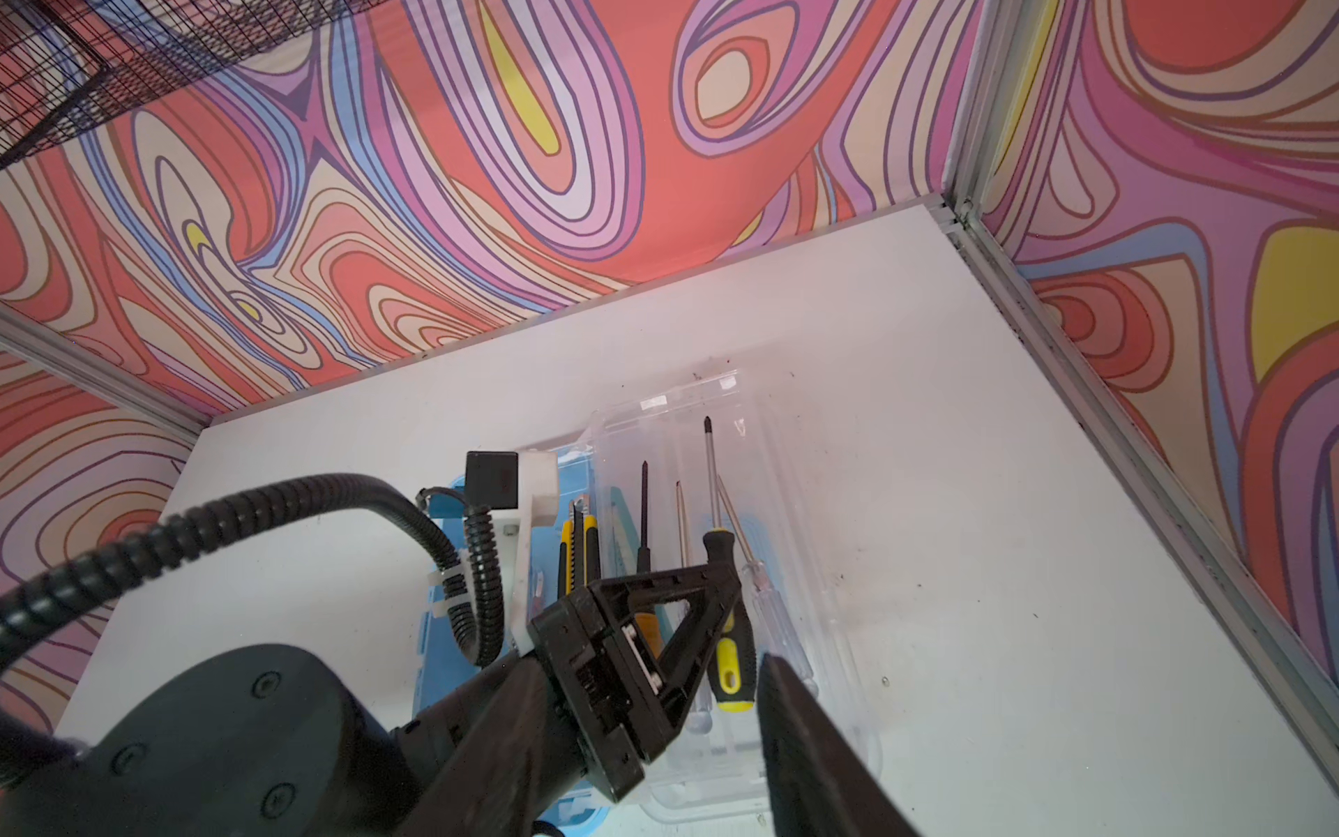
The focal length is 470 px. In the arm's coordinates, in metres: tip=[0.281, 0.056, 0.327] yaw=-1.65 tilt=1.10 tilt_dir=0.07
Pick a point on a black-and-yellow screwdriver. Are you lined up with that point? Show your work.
Black-and-yellow screwdriver: at (732, 672)
Spot straight below the gripper: (765, 744)
Gap right in the image ≈ -0.001 m
Gap up in the image ≈ 0.024 m
Image right, in the arm's axes = (cos(yaw), sin(yaw)) = (cos(-1.65), sin(-1.65)) = (-0.079, -0.997)
Image up, in the arm's axes = (-sin(yaw), cos(yaw)) = (0.997, -0.079)
Move = gap right * image right + gap up * image up = -0.001 * (-0.079, -0.997) + 0.024 * (0.997, -0.079) = (0.024, -0.001) m
Goal = tip + move = (0.281, 0.056) + (0.024, -0.001) = (0.305, 0.055) m
Distance to move = sqrt(0.024^2 + (-0.001)^2) = 0.024 m
Lined up (within 0.02 m)? 0.024 >= 0.02, so no
